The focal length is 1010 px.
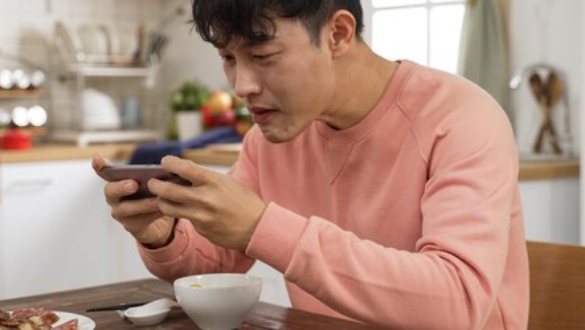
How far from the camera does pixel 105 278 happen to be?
4.06 m

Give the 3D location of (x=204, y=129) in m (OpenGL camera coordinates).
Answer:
(-0.36, 0.14, -4.09)

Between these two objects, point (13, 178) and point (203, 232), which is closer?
point (203, 232)

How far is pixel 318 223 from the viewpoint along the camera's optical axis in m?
1.30

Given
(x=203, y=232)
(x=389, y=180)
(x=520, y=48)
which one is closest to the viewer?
(x=203, y=232)

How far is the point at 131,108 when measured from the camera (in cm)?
458

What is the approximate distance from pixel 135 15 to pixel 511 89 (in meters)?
2.10

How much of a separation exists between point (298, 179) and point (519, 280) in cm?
40

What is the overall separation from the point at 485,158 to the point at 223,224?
15.5 inches

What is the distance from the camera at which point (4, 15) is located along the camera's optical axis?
4328 millimetres

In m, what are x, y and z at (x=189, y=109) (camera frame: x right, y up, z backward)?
(-0.42, 0.23, -4.17)

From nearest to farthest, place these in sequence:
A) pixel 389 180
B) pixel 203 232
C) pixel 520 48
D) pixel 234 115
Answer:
pixel 203 232 → pixel 389 180 → pixel 520 48 → pixel 234 115

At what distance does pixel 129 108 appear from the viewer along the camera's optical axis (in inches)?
180

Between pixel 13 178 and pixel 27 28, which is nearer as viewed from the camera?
pixel 13 178

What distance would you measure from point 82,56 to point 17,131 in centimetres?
56

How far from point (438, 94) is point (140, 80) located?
11.1 feet

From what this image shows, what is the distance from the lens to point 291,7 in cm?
145

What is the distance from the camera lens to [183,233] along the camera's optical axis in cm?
167

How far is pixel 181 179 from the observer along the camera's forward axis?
4.30ft

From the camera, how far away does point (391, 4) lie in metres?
3.83

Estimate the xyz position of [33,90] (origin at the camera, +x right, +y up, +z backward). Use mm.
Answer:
(-1085, 311, -4238)

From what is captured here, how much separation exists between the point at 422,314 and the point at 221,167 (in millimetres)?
2311

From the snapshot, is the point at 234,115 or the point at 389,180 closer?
the point at 389,180
